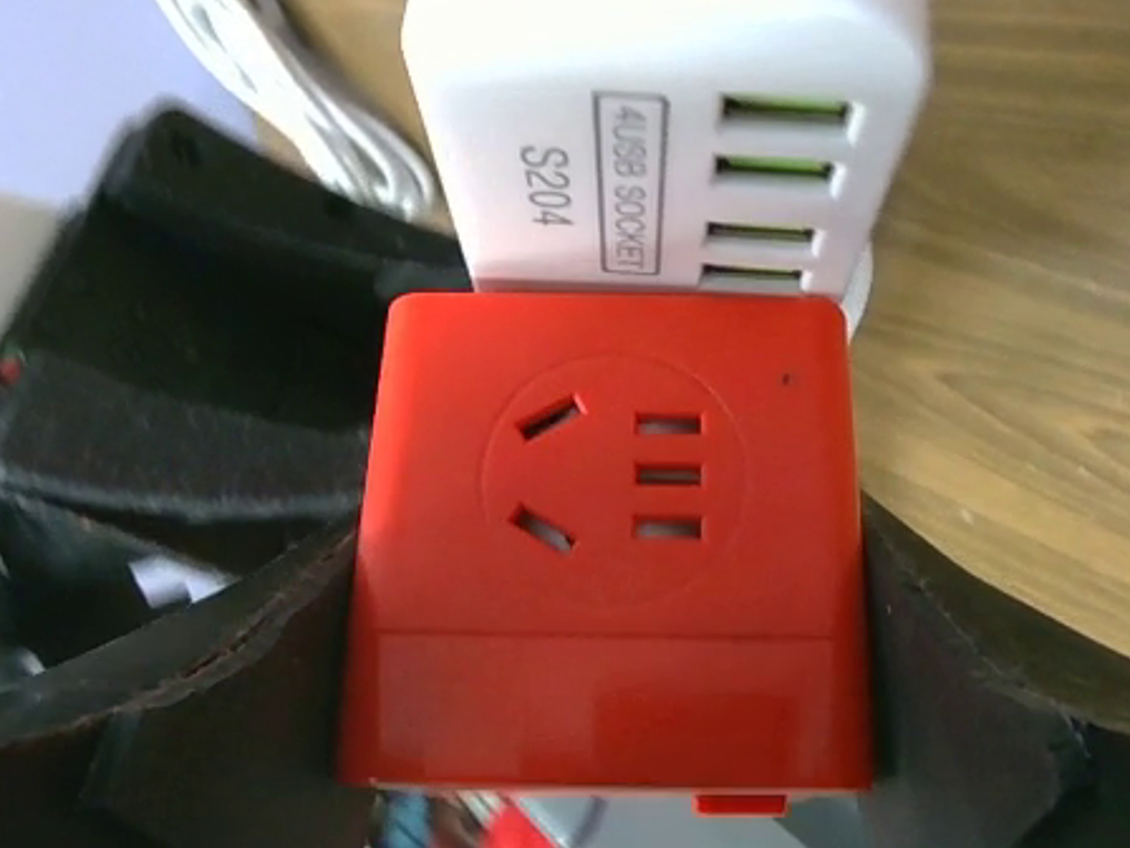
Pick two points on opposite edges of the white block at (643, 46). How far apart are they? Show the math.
True size ≈ 4.4 cm
Opposite edges: (402, 46), (929, 46)
Size in the image = 929 - 402 = 527 px
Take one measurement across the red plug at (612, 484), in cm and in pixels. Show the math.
True size ≈ 5.5 cm
Opposite edges: (605, 790), (617, 292)
Size in the image = sqrt((617 - 605)^2 + (790 - 292)^2) = 498 px
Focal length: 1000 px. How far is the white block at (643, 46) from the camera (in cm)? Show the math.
Distance = focal length * true size / size in the image = 1000 * 4.4 / 527 = 8.3 cm
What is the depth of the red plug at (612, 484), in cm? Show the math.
Distance = focal length * true size / size in the image = 1000 * 5.5 / 498 = 11.0 cm
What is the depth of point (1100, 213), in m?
0.217
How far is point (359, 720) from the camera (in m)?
0.105
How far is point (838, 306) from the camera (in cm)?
12.1
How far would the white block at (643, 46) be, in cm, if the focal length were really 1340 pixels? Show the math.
Distance = focal length * true size / size in the image = 1340 * 4.4 / 527 = 11.2 cm
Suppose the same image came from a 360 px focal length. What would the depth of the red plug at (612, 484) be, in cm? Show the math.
Distance = focal length * true size / size in the image = 360 * 5.5 / 498 = 4.0 cm
